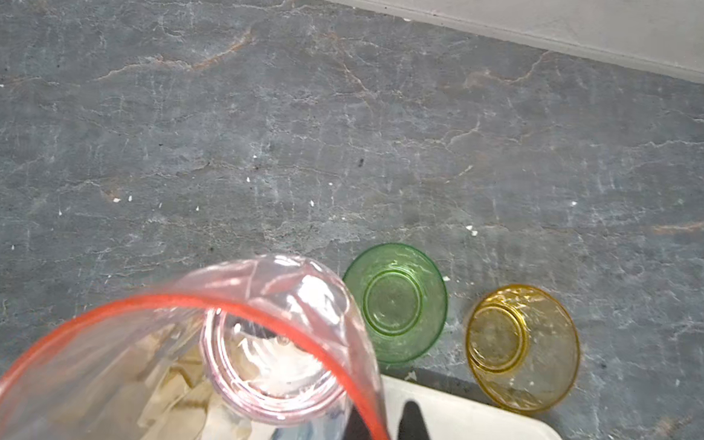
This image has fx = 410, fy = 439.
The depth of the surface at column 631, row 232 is 38.3 centimetres.
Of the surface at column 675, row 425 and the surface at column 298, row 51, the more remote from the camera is the surface at column 298, row 51.
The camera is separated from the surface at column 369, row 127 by 43.1 centimetres.
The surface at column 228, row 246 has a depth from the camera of 42.6 centimetres.
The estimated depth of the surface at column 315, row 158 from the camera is 43.2 centimetres.
